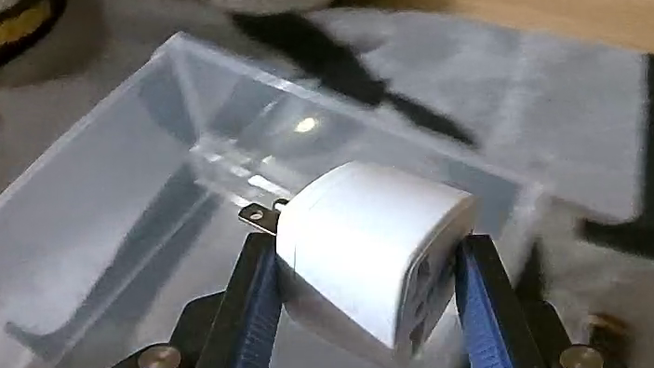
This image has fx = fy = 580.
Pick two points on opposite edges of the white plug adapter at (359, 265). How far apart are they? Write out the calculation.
True size: about 3.7 cm
Edge pixels: (337, 336), (391, 167)
Size in pixels = sqrt((391 - 337)^2 + (336 - 167)^2) = 177 px
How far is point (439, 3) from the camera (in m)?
0.404
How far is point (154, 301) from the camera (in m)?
0.225
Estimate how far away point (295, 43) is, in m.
0.332
